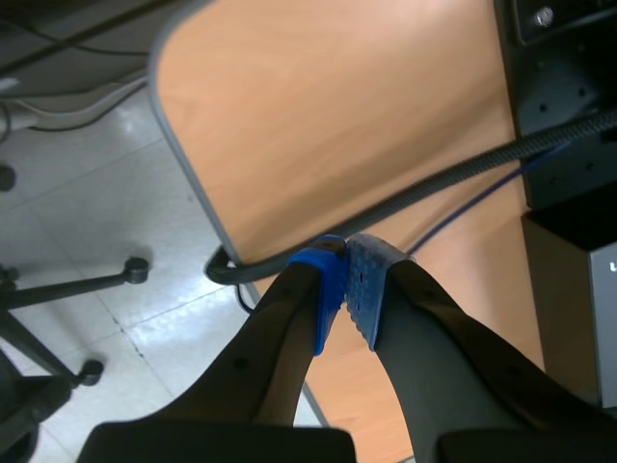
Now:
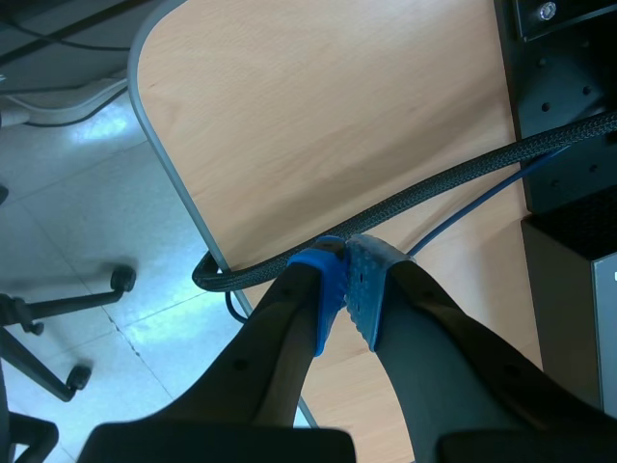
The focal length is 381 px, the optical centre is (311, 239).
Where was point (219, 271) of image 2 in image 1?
[231, 265]
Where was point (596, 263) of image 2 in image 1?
[592, 254]
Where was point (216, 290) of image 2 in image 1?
[227, 283]
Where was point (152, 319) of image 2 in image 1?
[156, 320]
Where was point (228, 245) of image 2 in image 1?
[240, 239]
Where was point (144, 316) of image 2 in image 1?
[148, 318]
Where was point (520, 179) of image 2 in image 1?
[520, 176]
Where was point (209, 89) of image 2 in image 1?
[224, 89]
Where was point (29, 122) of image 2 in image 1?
[35, 126]
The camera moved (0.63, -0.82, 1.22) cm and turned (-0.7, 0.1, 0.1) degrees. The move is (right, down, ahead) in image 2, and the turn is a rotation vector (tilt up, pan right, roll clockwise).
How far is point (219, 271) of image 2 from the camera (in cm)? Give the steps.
Match in image 1: (231, 265)
Lens distortion: small
Without the rotation = (231, 265) rotated by (0.7, -0.1, -0.1) degrees = (230, 260)
Shift in x = 230 - 219 = 11 px
Pixels from centre = 230 - 311 = -81 px
Depth = (focal length × move right - pixels from centre × move ahead) / shift = (381 × 0.63 - (-81) × 1.22) / 11 = (240.03 - (-98.82)) / 11 = 338.85 / 11 = 30.8 cm
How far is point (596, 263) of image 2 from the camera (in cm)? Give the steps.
Match in image 1: (592, 254)
Lens distortion: small
Without the rotation = (592, 254) rotated by (0.7, -0.1, -0.1) degrees = (591, 249)
Shift in y = 249 - 263 = -14 px
Pixels from centre = 249 - 239 = 10 px
Depth = (focal length × move down - pixels from centre × move ahead) / shift = (381 × (-0.82) - 10 × 1.22) / (-14) = (-312.42 - 12.2) / (-14) = -324.62 / (-14) = 23.2 cm
